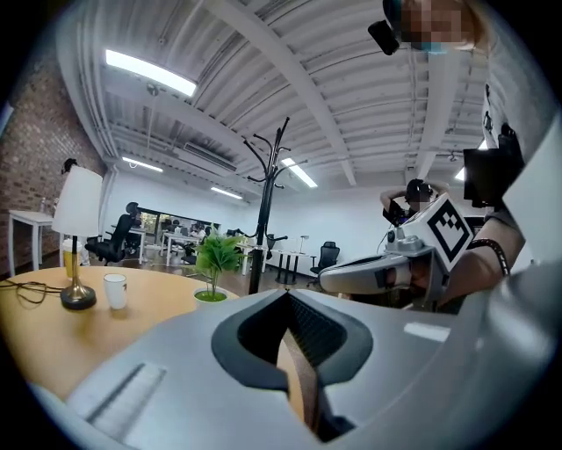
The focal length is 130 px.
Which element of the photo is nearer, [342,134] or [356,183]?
[342,134]

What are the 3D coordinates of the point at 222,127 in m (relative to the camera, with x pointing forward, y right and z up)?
(2.080, -1.210, 1.809)

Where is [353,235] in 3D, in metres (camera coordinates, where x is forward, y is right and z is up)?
(3.337, 1.785, -0.345)

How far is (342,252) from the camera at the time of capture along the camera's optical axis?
3.44 metres

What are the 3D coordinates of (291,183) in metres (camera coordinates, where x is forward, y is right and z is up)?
(4.034, 0.146, 1.234)

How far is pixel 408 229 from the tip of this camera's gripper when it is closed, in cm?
16.7

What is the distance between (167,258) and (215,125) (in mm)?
3083

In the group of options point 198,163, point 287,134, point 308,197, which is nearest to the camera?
point 287,134

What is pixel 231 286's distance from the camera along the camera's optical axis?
2.40m

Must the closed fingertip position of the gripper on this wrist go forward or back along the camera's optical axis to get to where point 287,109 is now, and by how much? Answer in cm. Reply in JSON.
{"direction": "forward", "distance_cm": 166.3}

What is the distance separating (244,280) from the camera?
2.91 metres

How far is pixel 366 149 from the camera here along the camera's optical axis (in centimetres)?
239.0

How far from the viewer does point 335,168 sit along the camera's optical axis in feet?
11.05

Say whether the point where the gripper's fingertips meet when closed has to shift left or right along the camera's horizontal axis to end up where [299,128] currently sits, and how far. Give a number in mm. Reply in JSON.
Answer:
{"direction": "right", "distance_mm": 244}

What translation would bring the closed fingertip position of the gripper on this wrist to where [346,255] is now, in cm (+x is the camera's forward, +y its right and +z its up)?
(325.9, 160.6, -81.6)

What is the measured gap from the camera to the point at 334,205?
3734mm

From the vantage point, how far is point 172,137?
2.28m

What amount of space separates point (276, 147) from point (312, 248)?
350.8 centimetres

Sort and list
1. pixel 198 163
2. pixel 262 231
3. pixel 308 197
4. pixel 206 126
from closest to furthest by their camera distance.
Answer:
pixel 262 231
pixel 206 126
pixel 198 163
pixel 308 197

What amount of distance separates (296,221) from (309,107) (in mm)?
3291

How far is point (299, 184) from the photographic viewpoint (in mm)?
4210

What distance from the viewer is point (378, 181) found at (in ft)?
10.13

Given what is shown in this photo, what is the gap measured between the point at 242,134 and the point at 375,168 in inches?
129.28

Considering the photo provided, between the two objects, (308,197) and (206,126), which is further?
(308,197)

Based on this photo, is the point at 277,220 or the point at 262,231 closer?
the point at 262,231

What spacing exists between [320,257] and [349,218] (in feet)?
4.55

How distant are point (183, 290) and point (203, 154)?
3.25 meters
